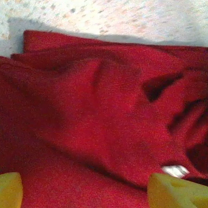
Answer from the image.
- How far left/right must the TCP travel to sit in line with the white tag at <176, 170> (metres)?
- To be in line with the white tag at <176, 170>, the fingertips should slide 0.071 m to the right.
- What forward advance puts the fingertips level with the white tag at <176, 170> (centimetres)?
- The approach depth from the fingertips to the white tag at <176, 170> is about 5.5 cm.
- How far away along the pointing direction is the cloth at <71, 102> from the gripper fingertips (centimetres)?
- Ignoring sideways offset, the cloth at <71, 102> is ahead of the fingertips along the gripper's pointing direction by 4.4 cm.
